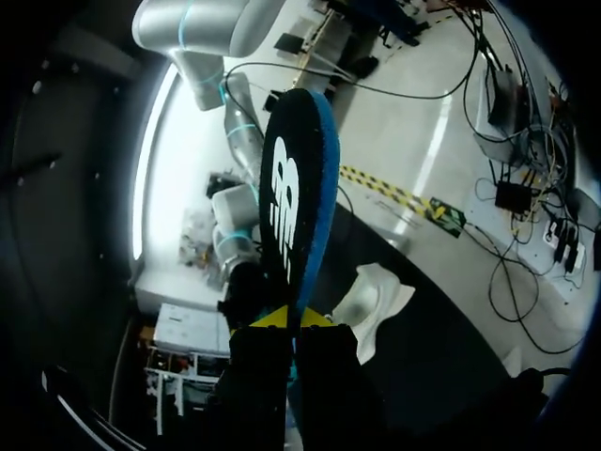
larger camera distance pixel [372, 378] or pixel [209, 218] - Pixel [209, 218].
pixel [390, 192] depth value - 141 cm.
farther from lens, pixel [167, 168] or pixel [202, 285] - Pixel [202, 285].
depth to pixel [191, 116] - 228 cm.
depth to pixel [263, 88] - 232 cm.
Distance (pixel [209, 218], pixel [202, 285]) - 156 cm.
